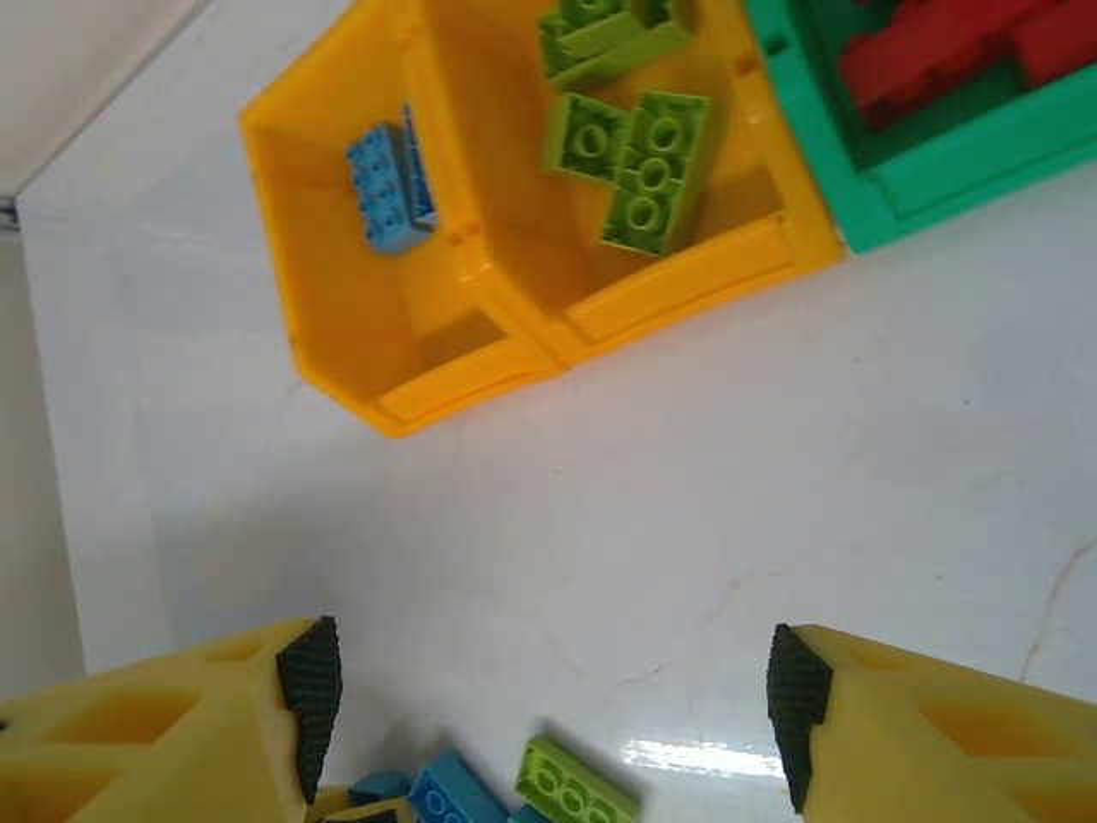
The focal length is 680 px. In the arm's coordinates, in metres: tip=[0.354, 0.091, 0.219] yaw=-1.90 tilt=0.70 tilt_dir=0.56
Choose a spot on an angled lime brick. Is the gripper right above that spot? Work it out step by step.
Angled lime brick: at (672, 138)
Spot straight below the gripper: (839, 476)
Offset right in the picture ≈ -0.064 m
Offset up in the picture ≈ 0.138 m
Picture right, in the arm's axes = (cos(yaw), sin(yaw)) = (cos(-1.90), sin(-1.90)) = (-0.323, -0.946)
Picture up, in the arm's axes = (-sin(yaw), cos(yaw)) = (0.946, -0.323)
Move = offset right × picture right + offset up × picture up = -0.064 × (-0.323, -0.946) + 0.138 × (0.946, -0.323) = (0.151, 0.016) m
Target = tip + move = (0.354, 0.091) + (0.151, 0.016) = (0.505, 0.107) m
Distance to move = √(0.151² + 0.016²) = 0.152 m
Lined up (within 0.02 m)? 0.152 ≥ 0.02, so no
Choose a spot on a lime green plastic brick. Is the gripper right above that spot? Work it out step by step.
Lime green plastic brick: at (557, 784)
Spot straight below the gripper: (839, 476)
Offset right in the picture ≈ -0.126 m
Offset up in the picture ≈ -0.167 m
Picture right, in the arm's axes = (cos(yaw), sin(yaw)) = (cos(-1.90), sin(-1.90)) = (-0.323, -0.946)
Picture up, in the arm's axes = (-sin(yaw), cos(yaw)) = (0.946, -0.323)
Move = offset right × picture right + offset up × picture up = -0.126 × (-0.323, -0.946) + (-0.167) × (0.946, -0.323) = (-0.117, 0.173) m
Target = tip + move = (0.354, 0.091) + (-0.117, 0.173) = (0.237, 0.264) m
Distance to move = √((-0.117)² + 0.173²) = 0.209 m
Lined up (within 0.02 m)? 0.209 ≥ 0.02, so no
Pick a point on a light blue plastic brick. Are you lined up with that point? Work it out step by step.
Light blue plastic brick: at (374, 162)
Spot straight below the gripper: (839, 476)
Offset right in the picture ≈ -0.236 m
Offset up in the picture ≈ 0.156 m
Picture right, in the arm's axes = (cos(yaw), sin(yaw)) = (cos(-1.90), sin(-1.90)) = (-0.323, -0.946)
Picture up, in the arm's axes = (-sin(yaw), cos(yaw)) = (0.946, -0.323)
Move = offset right × picture right + offset up × picture up = -0.236 × (-0.323, -0.946) + 0.156 × (0.946, -0.323) = (0.224, 0.173) m
Target = tip + move = (0.354, 0.091) + (0.224, 0.173) = (0.578, 0.264) m
Distance to move = √(0.224² + 0.173²) = 0.283 m
Lined up (within 0.02 m)? 0.283 ≥ 0.02, so no
